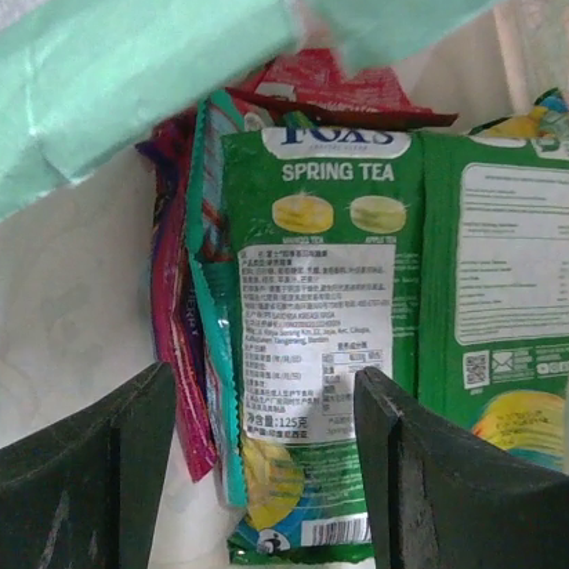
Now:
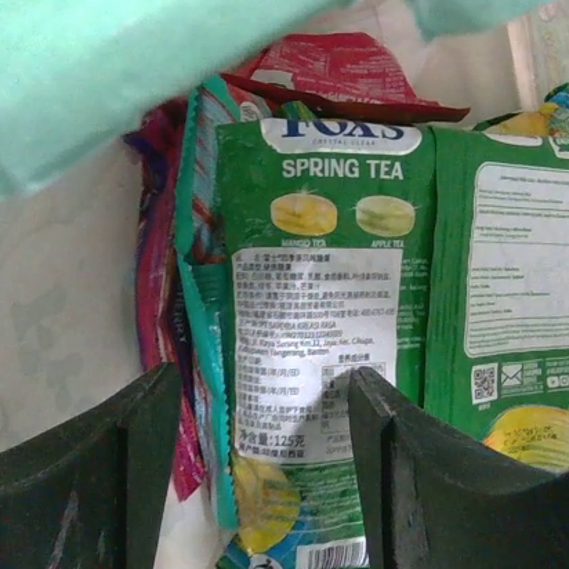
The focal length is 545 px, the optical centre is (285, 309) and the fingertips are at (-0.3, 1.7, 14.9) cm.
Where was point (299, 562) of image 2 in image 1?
[304, 536]
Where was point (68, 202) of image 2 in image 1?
[90, 207]
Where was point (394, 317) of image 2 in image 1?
[389, 307]
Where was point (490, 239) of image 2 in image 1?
[478, 234]
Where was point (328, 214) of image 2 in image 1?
[324, 213]
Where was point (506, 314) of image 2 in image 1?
[495, 304]
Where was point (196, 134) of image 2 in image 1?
[204, 144]
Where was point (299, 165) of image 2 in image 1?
[297, 169]
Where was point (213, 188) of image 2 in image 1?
[220, 192]
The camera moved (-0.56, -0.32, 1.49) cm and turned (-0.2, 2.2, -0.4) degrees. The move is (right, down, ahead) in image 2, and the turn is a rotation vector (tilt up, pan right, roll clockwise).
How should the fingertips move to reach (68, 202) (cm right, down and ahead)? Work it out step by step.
Match in image 1: (90, 207)
Lens distortion: small
With the camera's turn undone = (90, 207) rotated by (0.2, -2.2, 0.4) degrees = (67, 202)
Parallax in x = 67 - 68 = -1 px, too small to triangulate
Depth by eye ≈ 19.2 cm
Right of the camera = (x - centre x) * depth / focal length = (68 - 285) * 19.2 / 545 = -7.6 cm
Down from the camera = (y - centre y) * depth / focal length = (202 - 309) * 19.2 / 545 = -3.8 cm
Offset = (right, down, depth) - fingertips = (-7.6, -3.8, 19.2) - (-0.3, 1.7, 14.9) = (-7.3, -5.5, 4.3) cm
Between the fingers? no
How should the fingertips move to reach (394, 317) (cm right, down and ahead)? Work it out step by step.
Match in image 1: (389, 307)
Lens distortion: small
With the camera's turn undone = (389, 307) rotated by (0.2, -2.2, 0.4) degrees = (367, 306)
Parallax in x = 367 - 394 = -27 px
Pixels from centre = 367 - 285 = 82 px
Depth = (focal length * move right - pixels from centre * move ahead) / parallax = (545 * (-0.56) - 82 * 1.49) / (-27) = (-305.2 - 122.18) / (-27) = -427.38 / (-27) = 15.8 cm
Right of the camera = (x - centre x) * depth / focal length = (394 - 285) * 15.8 / 545 = 3.2 cm
Down from the camera = (y - centre y) * depth / focal length = (317 - 309) * 15.8 / 545 = 0.2 cm
Offset = (right, down, depth) - fingertips = (3.2, 0.2, 15.8) - (-0.3, 1.7, 14.9) = (3.5, -1.5, 0.9) cm
Between the fingers? no
